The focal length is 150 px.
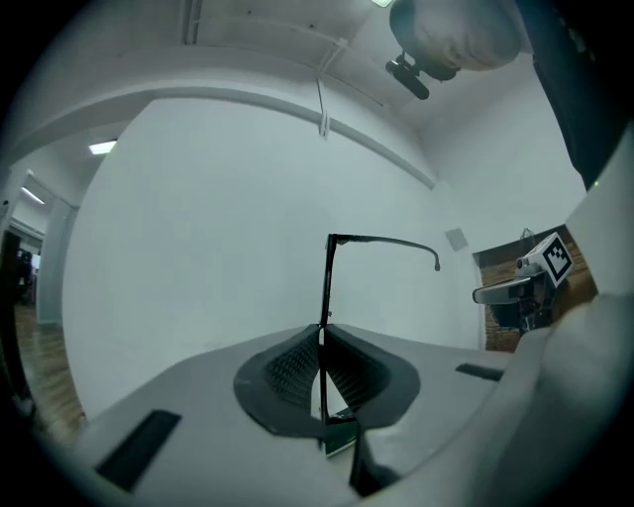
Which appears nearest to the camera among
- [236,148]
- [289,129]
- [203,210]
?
[203,210]

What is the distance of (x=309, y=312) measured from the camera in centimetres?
46.7

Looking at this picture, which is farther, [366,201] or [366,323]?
[366,201]

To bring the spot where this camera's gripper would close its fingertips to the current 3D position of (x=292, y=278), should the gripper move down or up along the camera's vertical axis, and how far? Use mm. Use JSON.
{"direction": "down", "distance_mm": 34}

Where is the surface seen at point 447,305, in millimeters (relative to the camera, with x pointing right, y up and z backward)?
(954, -401, -870)

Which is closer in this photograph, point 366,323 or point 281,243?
point 281,243

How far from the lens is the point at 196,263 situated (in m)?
0.359

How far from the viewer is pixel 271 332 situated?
0.406 metres

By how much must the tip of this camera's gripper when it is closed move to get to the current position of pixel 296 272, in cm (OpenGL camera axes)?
(-7.9, -1.6, -37.2)

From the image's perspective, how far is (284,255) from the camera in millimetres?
478

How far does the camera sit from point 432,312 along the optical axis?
762 mm

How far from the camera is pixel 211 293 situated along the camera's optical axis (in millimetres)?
360

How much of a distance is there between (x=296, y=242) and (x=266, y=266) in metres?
0.131

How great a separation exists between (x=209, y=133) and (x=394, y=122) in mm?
1751

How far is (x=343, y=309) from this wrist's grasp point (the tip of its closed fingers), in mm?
446

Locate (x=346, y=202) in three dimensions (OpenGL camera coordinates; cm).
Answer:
(12.6, 22.3, -65.4)

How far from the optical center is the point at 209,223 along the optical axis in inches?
15.62

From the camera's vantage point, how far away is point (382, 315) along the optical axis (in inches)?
23.18

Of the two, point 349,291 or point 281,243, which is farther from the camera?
point 349,291

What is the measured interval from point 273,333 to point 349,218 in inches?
20.74

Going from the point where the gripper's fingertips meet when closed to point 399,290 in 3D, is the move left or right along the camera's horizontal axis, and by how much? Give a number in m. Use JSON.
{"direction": "right", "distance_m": 0.391}

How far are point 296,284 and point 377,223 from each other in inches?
19.92

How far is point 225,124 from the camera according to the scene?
483mm

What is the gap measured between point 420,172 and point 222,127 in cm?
145.9

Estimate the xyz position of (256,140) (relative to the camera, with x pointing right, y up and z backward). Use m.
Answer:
(-0.269, 0.483, -0.531)

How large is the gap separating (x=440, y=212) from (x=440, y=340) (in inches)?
43.46

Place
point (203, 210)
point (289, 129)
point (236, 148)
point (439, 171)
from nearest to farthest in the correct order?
point (203, 210), point (236, 148), point (289, 129), point (439, 171)
